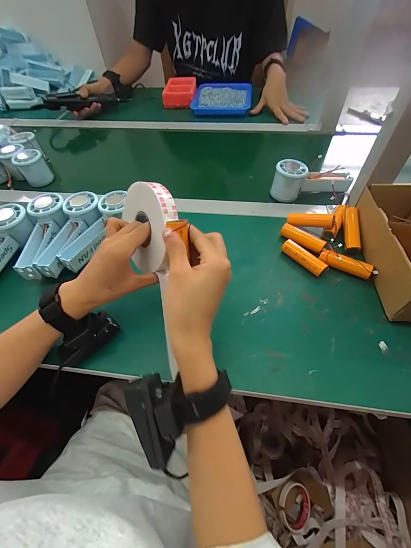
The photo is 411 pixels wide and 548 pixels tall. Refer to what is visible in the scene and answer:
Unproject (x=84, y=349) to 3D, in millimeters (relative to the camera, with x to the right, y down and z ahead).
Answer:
(-150, 93, 305)

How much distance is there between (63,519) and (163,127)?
31.39 inches

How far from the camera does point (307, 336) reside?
0.310 metres

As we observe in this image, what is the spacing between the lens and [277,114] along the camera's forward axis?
672 millimetres

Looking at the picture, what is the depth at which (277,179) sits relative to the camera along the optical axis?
0.453 meters

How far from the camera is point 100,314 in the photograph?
1.046 ft

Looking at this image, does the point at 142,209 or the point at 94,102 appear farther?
the point at 94,102

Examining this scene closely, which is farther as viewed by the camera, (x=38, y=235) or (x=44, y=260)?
(x=38, y=235)

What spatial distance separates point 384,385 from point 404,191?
0.951 feet

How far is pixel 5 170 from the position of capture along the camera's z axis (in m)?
0.554

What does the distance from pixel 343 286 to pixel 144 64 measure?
41.15 inches

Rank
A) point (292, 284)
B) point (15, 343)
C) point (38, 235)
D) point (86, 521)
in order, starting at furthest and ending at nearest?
point (38, 235)
point (292, 284)
point (15, 343)
point (86, 521)

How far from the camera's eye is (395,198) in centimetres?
37.6

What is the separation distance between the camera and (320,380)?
27.7cm

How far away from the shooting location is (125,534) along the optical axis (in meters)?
0.188

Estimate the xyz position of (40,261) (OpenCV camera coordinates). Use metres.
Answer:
(-0.238, -0.018, 0.358)

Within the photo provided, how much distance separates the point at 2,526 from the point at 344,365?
1.084ft

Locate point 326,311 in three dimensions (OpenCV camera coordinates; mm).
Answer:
(166, 52, 328)

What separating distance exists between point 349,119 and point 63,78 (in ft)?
3.048

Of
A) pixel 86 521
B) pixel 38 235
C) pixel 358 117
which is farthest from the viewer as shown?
pixel 358 117

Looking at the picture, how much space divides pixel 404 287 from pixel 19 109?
116.2 cm

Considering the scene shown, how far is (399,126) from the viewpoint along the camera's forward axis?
313mm

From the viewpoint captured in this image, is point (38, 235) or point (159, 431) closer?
point (159, 431)
